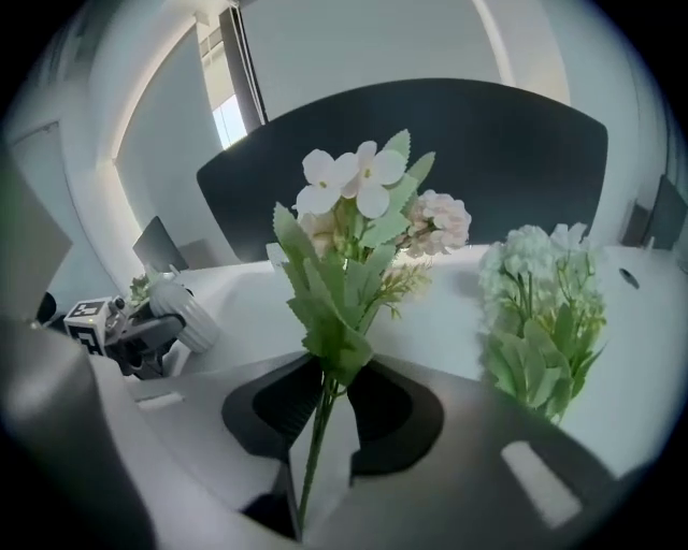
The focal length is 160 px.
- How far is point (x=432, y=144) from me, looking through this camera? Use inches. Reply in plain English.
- I'd estimate 5.8 inches.
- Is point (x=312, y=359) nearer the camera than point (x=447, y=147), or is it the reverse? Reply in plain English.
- The closer one is point (x=312, y=359).
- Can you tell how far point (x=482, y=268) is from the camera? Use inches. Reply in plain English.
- Maybe 4.4 inches.
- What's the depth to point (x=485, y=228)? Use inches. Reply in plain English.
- Estimated at 7.4 inches.
